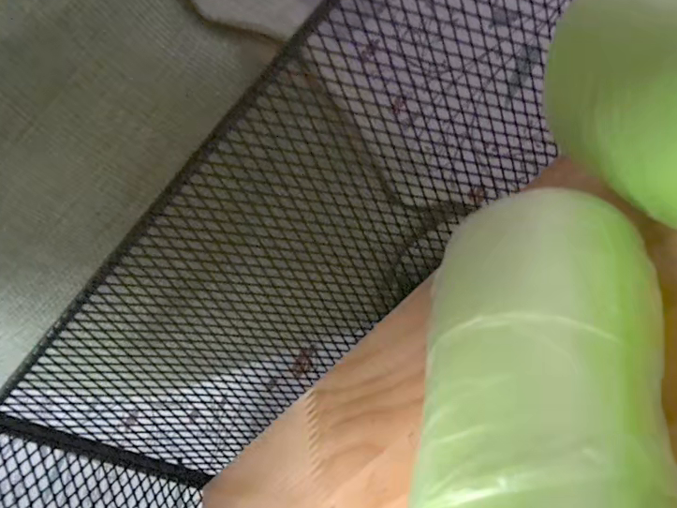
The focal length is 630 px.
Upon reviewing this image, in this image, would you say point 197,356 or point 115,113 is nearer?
point 115,113

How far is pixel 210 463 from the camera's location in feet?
0.98

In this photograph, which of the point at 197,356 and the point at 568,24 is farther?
the point at 197,356

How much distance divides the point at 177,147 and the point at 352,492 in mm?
118

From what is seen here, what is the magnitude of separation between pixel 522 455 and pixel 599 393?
0.02 m

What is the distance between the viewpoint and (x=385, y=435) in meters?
0.21

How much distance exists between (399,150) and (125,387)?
137mm

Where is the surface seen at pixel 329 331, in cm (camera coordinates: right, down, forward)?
(-0.2, 3.1, 27.7)

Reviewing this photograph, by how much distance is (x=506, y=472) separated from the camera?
3.68 inches

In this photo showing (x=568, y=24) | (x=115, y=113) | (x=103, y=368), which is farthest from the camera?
(x=103, y=368)

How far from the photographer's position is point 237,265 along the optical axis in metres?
0.25

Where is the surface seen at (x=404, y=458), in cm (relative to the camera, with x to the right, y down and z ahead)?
(2.1, 6.0, 19.9)

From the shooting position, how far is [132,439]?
0.942 ft

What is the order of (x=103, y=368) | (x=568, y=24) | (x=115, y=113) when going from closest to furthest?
(x=568, y=24) → (x=115, y=113) → (x=103, y=368)

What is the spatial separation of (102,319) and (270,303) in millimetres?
55

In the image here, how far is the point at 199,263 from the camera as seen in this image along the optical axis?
251mm

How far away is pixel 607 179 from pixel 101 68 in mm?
151

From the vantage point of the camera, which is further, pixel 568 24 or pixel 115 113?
pixel 115 113

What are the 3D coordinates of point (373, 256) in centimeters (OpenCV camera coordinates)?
(1.5, 0.1, 25.5)

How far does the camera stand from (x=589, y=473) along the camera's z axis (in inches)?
3.49

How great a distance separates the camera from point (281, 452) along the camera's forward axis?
0.844ft

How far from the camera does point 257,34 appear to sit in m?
0.23

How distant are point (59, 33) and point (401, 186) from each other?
0.351 feet
